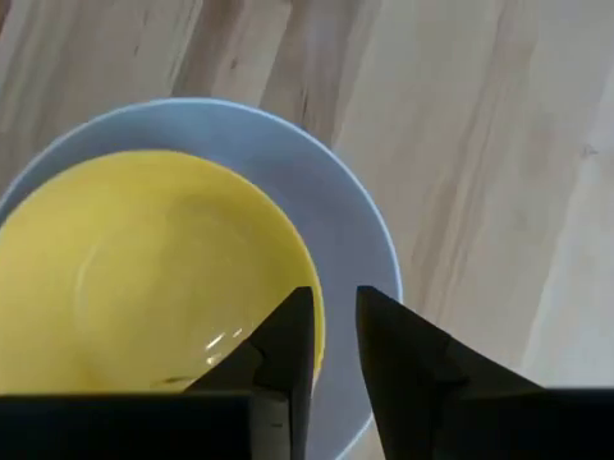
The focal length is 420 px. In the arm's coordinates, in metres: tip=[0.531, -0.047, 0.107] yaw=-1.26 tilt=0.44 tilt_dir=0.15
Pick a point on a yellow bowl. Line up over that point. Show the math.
Yellow bowl: at (81, 262)
Where the gripper would land: (299, 281)
Offset right in the picture: about -0.089 m
Offset up in the picture: about 0.011 m
Picture right, in the arm's axes = (cos(yaw), sin(yaw)) = (cos(-1.26), sin(-1.26)) = (0.306, -0.952)
Picture up, in the arm's axes = (-sin(yaw), cos(yaw)) = (0.952, 0.306)
Move = offset right * picture right + offset up * picture up = -0.089 * (0.306, -0.952) + 0.011 * (0.952, 0.306) = (-0.017, 0.088) m
Goal = tip + move = (0.531, -0.047) + (-0.017, 0.088) = (0.514, 0.041) m
Length of the move = sqrt((-0.017)^2 + 0.088^2) = 0.090 m
Already lined up (within 0.02 m)? 0.090 >= 0.02, so no
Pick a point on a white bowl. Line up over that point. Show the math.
White bowl: at (223, 132)
Where the gripper would land: (299, 281)
Offset right in the picture: about -0.035 m
Offset up in the picture: about 0.064 m
Picture right, in the arm's axes = (cos(yaw), sin(yaw)) = (cos(-1.26), sin(-1.26)) = (0.306, -0.952)
Picture up, in the arm's axes = (-sin(yaw), cos(yaw)) = (0.952, 0.306)
Move = offset right * picture right + offset up * picture up = -0.035 * (0.306, -0.952) + 0.064 * (0.952, 0.306) = (0.050, 0.053) m
Goal = tip + move = (0.531, -0.047) + (0.050, 0.053) = (0.581, 0.006) m
Length of the move = sqrt(0.050^2 + 0.053^2) = 0.073 m
Already lined up (within 0.02 m)? 0.073 >= 0.02, so no
